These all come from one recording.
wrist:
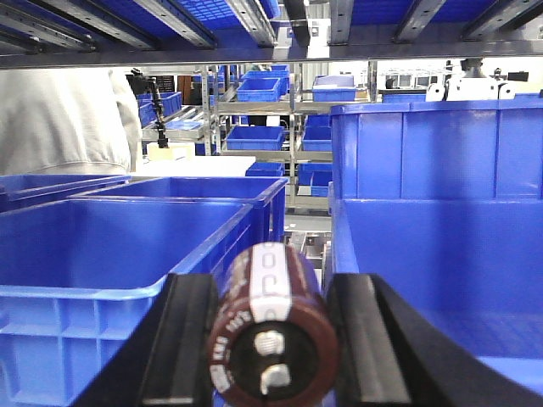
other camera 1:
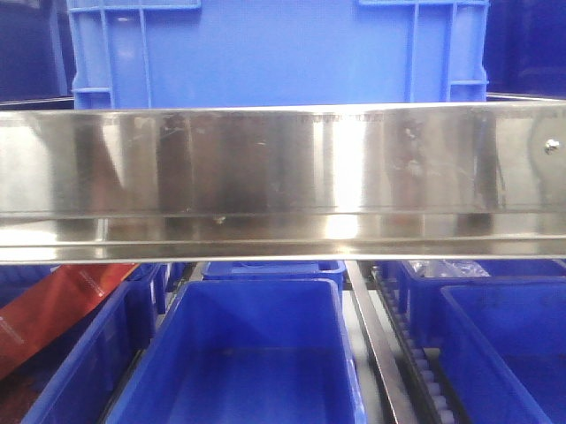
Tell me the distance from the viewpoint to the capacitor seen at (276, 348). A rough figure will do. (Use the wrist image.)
4 inches.

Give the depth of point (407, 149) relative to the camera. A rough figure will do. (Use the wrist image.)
24 inches.

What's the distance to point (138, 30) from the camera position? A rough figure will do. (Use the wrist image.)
36 inches.

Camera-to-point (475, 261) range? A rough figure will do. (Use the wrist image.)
23 inches.

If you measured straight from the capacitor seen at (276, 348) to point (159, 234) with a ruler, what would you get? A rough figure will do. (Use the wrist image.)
23 inches.

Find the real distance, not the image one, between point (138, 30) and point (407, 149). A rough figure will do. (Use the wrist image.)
25 inches.

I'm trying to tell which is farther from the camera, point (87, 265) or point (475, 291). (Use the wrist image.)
Point (87, 265).

